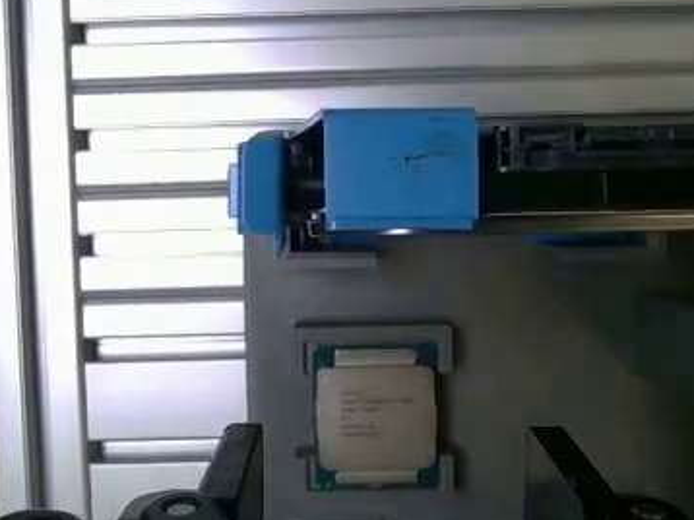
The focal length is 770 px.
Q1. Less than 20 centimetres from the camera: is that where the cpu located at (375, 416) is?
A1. no

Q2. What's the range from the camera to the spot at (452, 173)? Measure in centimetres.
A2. 12.7 centimetres

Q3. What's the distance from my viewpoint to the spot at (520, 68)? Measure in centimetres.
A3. 28.5 centimetres

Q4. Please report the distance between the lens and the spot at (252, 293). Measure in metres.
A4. 0.283 metres

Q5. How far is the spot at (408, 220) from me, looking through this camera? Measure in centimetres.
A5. 12.6 centimetres

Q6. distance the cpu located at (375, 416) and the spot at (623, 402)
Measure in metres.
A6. 0.094 metres

